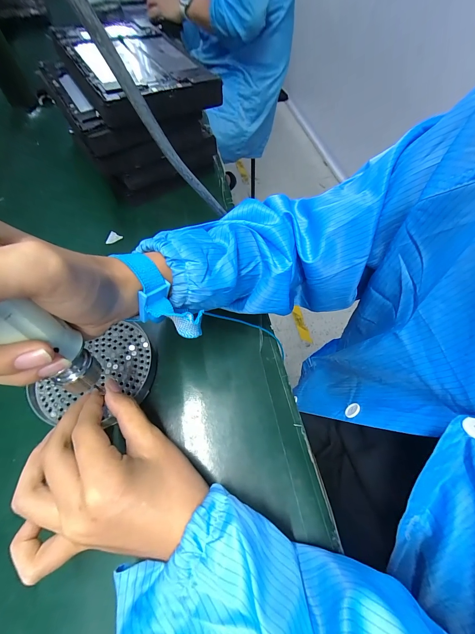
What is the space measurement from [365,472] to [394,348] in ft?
0.55

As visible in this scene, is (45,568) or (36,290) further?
(45,568)

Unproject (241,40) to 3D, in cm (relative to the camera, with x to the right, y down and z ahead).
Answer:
(1.1, -76.3, 73.1)

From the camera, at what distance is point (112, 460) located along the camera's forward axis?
0.16 meters

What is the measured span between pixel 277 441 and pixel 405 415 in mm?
128

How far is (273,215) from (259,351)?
14.0 centimetres

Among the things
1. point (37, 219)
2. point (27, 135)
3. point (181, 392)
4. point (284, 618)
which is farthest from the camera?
point (27, 135)

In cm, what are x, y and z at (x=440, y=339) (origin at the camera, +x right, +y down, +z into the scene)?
(16.7, 1.9, 21.7)

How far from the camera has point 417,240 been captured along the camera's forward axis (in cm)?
23.1

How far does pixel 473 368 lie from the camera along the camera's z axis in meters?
0.20

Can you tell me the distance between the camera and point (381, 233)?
251 mm

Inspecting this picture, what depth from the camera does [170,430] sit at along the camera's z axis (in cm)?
25.2

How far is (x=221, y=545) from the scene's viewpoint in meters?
0.16

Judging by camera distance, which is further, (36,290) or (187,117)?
(187,117)

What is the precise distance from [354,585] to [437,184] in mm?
283

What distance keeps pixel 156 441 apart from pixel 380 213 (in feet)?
0.86

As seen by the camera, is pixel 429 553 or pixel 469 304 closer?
pixel 469 304

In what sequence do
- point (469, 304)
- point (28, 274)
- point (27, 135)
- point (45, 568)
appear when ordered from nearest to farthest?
point (28, 274) < point (45, 568) < point (469, 304) < point (27, 135)

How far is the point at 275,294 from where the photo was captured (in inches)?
9.90

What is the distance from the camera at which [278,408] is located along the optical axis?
259mm

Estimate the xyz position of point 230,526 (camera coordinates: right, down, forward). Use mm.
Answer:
(-5, 130, 164)

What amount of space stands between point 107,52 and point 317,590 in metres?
0.34

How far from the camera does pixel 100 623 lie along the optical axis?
18.7 centimetres
